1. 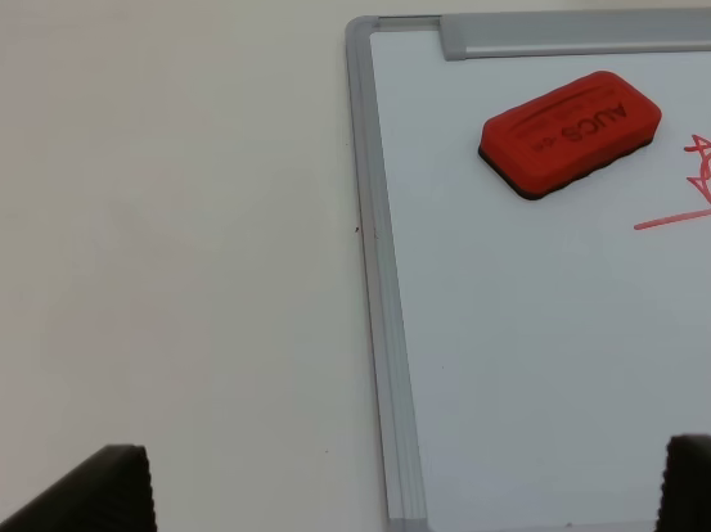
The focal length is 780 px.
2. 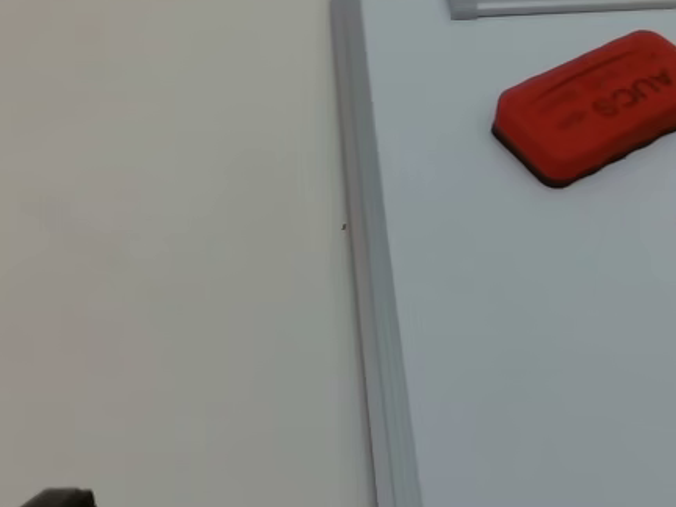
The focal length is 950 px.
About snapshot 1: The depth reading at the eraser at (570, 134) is 47 centimeters.
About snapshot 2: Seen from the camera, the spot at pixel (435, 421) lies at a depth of 38 centimeters.
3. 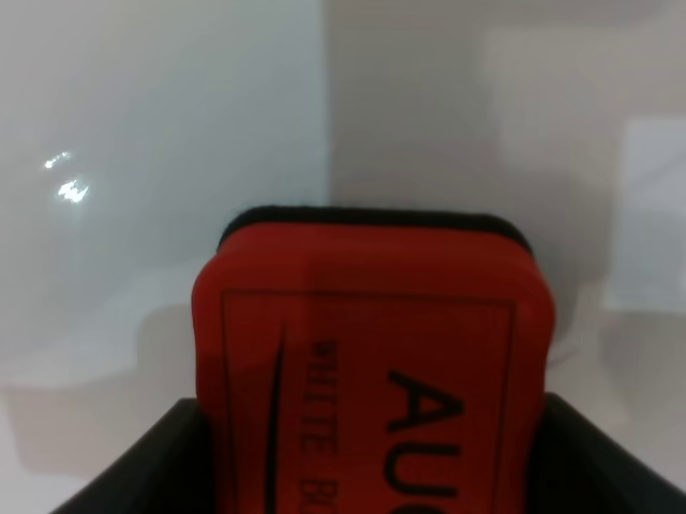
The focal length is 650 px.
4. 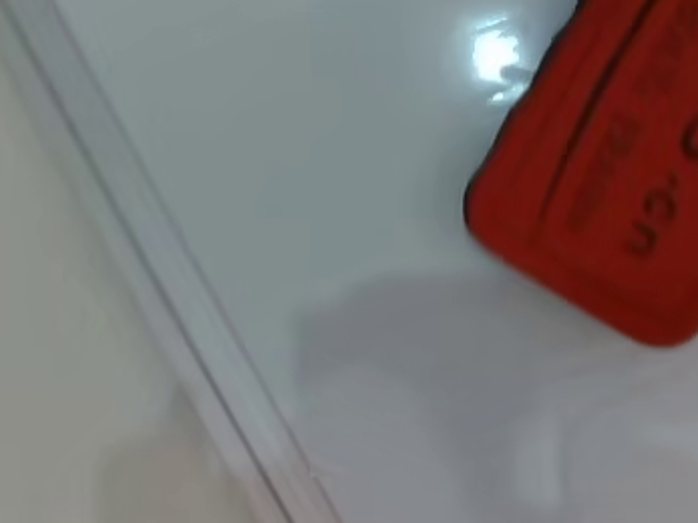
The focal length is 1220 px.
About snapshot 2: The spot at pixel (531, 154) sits 46 centimeters from the camera.
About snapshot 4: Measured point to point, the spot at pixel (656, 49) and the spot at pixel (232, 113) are 9 centimeters apart.
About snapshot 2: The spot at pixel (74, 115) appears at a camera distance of 51 centimeters.
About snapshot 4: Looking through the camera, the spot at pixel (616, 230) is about 25 centimeters away.
